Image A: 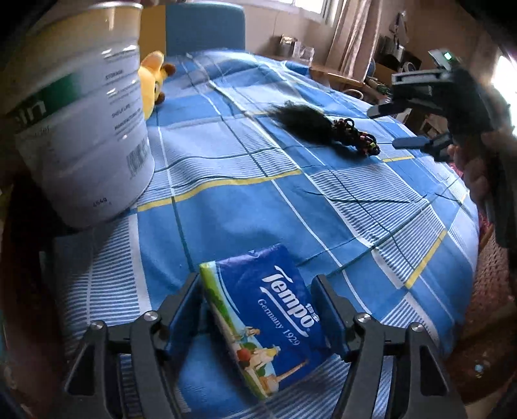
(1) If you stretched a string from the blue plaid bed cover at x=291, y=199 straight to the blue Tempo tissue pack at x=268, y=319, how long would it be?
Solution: approximately 11.6 cm
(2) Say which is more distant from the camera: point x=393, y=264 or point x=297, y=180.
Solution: point x=297, y=180
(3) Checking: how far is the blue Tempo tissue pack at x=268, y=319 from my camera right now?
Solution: approximately 8.3 cm
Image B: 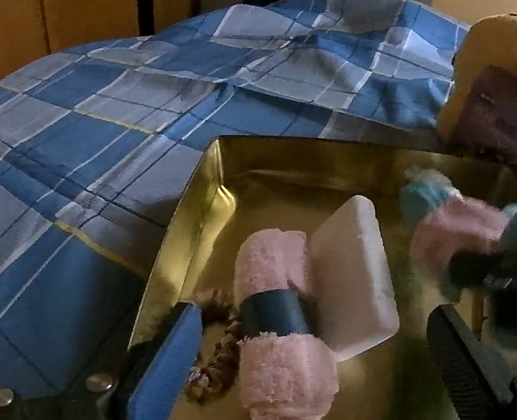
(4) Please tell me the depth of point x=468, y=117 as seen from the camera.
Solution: approximately 28.7 cm
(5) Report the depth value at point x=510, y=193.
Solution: approximately 27.0 cm
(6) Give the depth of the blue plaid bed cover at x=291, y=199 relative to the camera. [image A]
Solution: approximately 17.5 cm
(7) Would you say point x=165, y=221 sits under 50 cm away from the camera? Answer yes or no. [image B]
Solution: yes
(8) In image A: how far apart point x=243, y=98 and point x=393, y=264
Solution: approximately 35.9 cm
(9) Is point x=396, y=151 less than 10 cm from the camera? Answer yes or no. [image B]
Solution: no
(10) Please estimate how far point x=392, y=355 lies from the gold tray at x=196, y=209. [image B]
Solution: approximately 17.6 cm
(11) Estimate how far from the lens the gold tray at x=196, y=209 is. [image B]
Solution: approximately 28.0 cm
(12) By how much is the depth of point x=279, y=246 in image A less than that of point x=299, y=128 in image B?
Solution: 29.7 cm
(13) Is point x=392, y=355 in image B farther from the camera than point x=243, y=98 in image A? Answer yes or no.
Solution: no
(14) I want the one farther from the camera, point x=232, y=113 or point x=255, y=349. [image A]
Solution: point x=232, y=113
